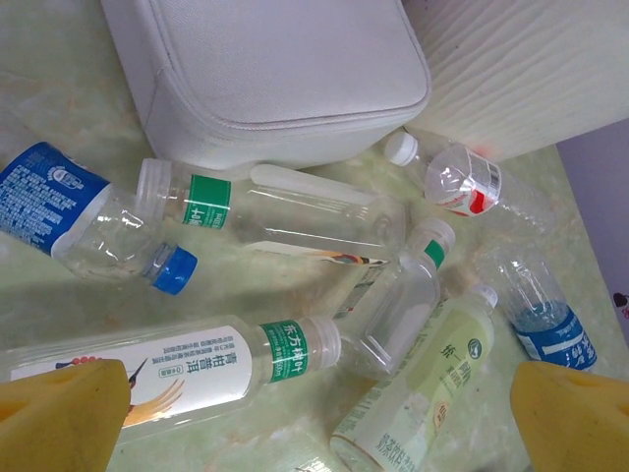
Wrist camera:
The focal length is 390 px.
Input: Going by the photo, to move the white-and-green-labelled bottle at [178, 374] to where the small green-capped bottle at [403, 306] is, would you go right or left?
a) right b) left
Output: a) right
Input: Assess: does a 8 cm forward motion of the gripper take the fingertips past the small green-capped bottle at [403, 306]?
a) Yes b) No
Output: b) No
Input: Would 10 cm of travel straight ahead put the fingertips short of the white-and-green-labelled bottle at [178, 374]?
a) No b) Yes
Output: a) No
Input: Should the gripper be moved down or up in the picture so that it moves toward the white-and-green-labelled bottle at [178, 374]?
a) up b) down
Output: b) down
